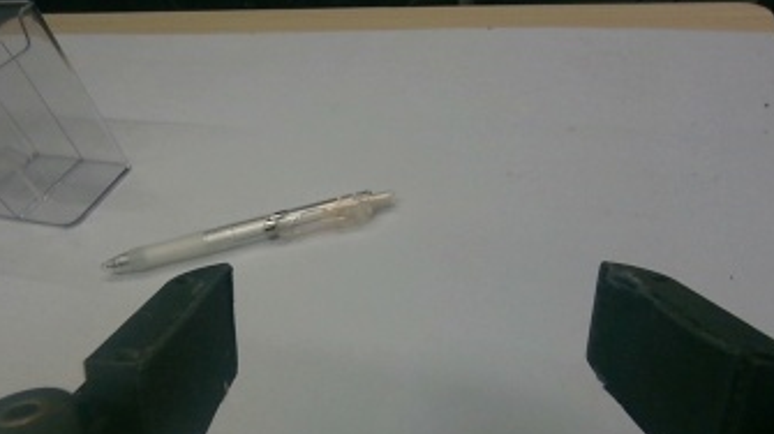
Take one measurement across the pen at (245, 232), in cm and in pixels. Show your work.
Real size ≈ 14.7 cm
Opposite edges: (104, 263), (393, 200)
Size in the image = √((393 − 104)² + (263 − 200)²) = 296 px
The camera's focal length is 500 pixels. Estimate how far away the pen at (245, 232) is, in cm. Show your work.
Distance from the camera = focal length × real size ÷ size in the image = 500 × 14.7 ÷ 296 = 24.8 cm
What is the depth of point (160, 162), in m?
0.32
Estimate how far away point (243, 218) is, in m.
0.27
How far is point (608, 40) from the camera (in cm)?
33.4
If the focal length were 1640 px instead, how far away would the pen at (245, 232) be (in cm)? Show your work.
Distance from the camera = focal length × real size ÷ size in the image = 1640 × 14.7 ÷ 296 = 81.4 cm
